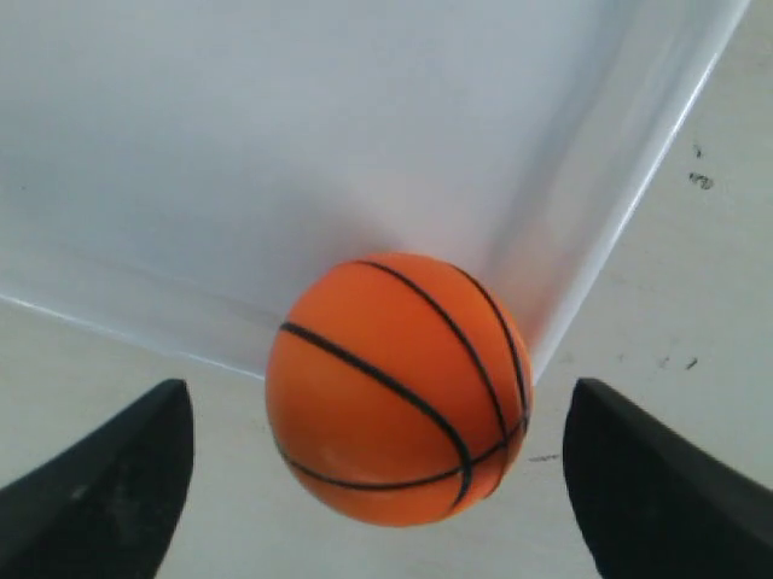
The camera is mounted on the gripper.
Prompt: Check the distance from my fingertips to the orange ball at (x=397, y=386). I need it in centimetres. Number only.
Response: 1.4

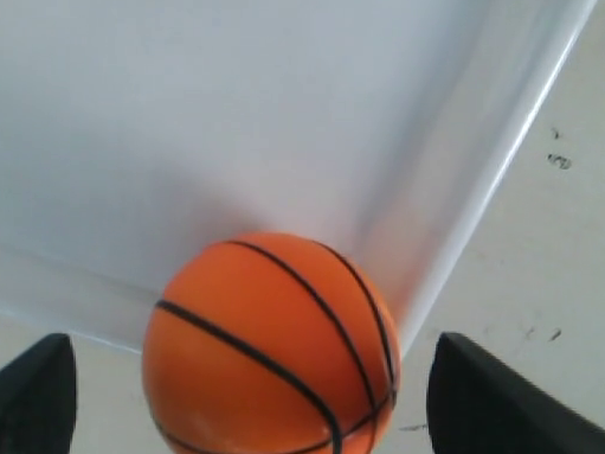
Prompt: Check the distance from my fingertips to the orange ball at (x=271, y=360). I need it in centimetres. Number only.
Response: 1.0

